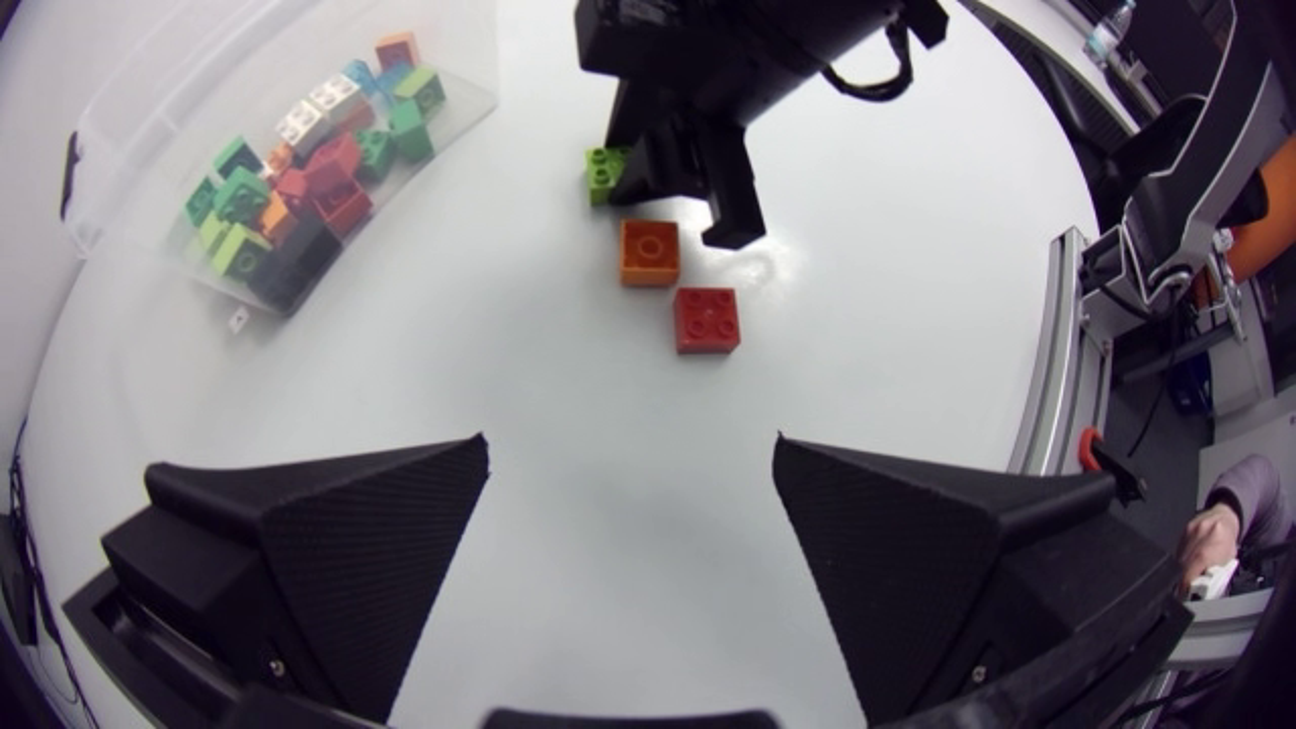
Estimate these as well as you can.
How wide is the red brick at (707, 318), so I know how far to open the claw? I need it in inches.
1.3
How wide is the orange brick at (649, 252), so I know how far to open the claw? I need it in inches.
1.3
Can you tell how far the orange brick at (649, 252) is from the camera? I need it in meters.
0.257
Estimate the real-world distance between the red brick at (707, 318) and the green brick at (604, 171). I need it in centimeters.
11.0
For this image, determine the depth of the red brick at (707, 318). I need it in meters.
0.239
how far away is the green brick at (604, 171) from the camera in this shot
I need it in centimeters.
26.6
